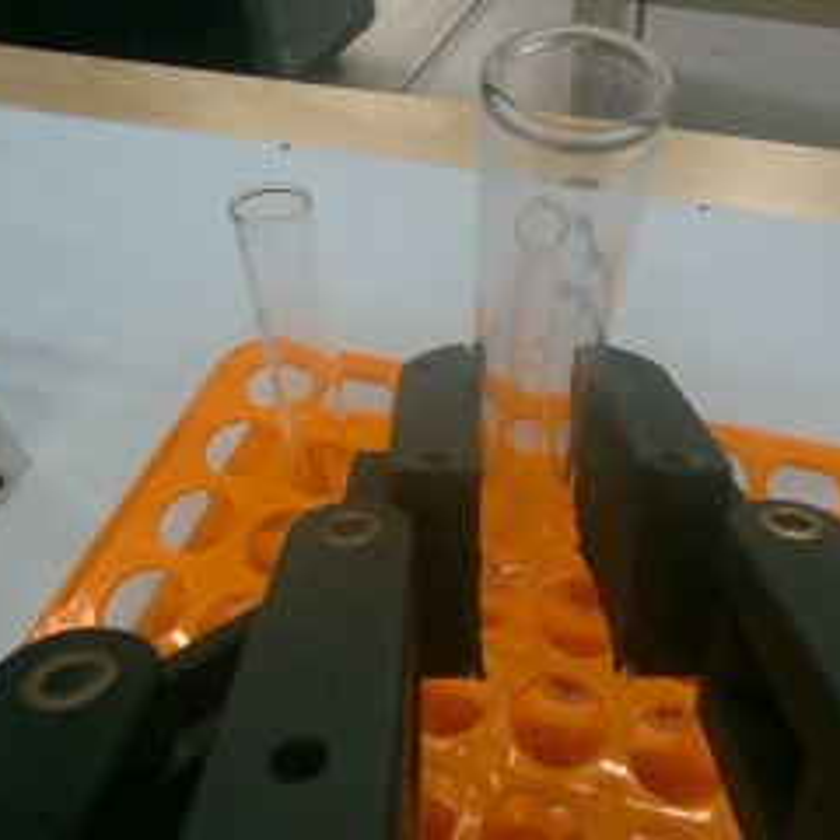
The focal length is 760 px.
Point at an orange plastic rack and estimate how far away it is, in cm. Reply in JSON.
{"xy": [568, 754], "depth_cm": 14.2}
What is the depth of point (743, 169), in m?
0.395
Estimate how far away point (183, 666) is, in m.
0.067
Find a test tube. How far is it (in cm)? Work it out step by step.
Pixel: (274, 229)
Endpoints: (262, 344), (331, 332)
Size in pixels = sqrt((331 - 262)^2 + (344 - 332)^2) = 70 px
Physical size ≈ 1.4 cm
Distance from the camera = focal length * physical size / size in pixels = 760 * 1.4 / 70 = 15.2 cm
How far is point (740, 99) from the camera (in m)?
1.800
